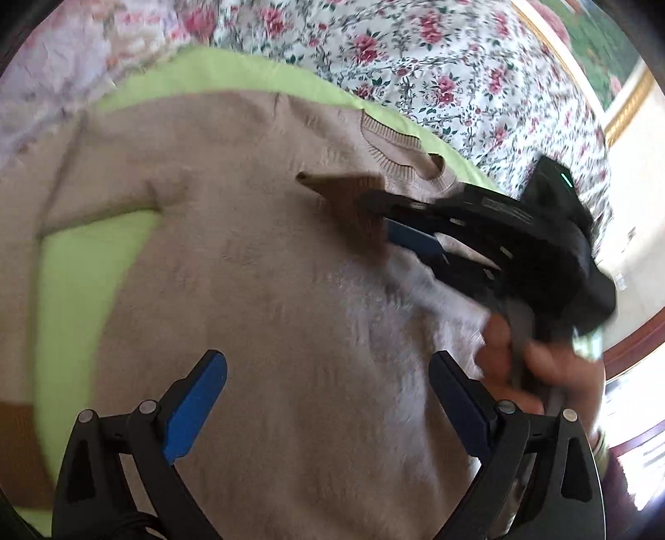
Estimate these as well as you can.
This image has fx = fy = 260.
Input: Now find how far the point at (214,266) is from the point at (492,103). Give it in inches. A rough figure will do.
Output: ~20 inches
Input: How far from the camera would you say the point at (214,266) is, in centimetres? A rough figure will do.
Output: ~16 centimetres
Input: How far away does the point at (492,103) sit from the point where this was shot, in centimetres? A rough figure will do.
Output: ~32 centimetres
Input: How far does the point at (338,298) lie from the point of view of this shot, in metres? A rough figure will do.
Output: ~0.20 metres
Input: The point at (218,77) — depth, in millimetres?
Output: ~259 millimetres
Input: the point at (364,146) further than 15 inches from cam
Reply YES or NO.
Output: NO
